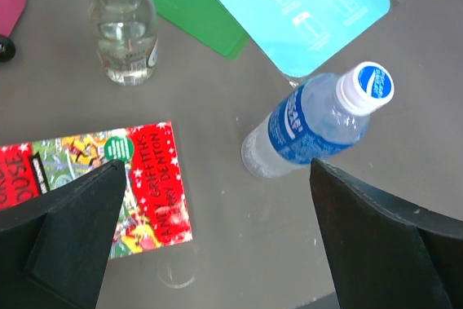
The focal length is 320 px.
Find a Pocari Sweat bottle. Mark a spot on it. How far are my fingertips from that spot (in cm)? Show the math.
Where the fingertips would meet: pixel (216, 166), depth ≈ 14.9 cm
Pocari Sweat bottle: pixel (323, 116), depth ≈ 23.0 cm
Forward = object depth - fingertip depth = 23.0 - 14.9 = 8.1 cm
Right of the fingertips ≈ 7.8 cm
Down from the fingertips ≈ -2.5 cm
Total distance = √(forward² + right² + down²) = √(8.1² + 7.8² + (-2.5)²) = 11.5 cm
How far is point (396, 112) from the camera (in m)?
0.448
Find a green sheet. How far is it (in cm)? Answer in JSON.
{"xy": [183, 0], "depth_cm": 43.8}
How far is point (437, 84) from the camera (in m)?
0.477
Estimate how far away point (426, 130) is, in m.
0.449
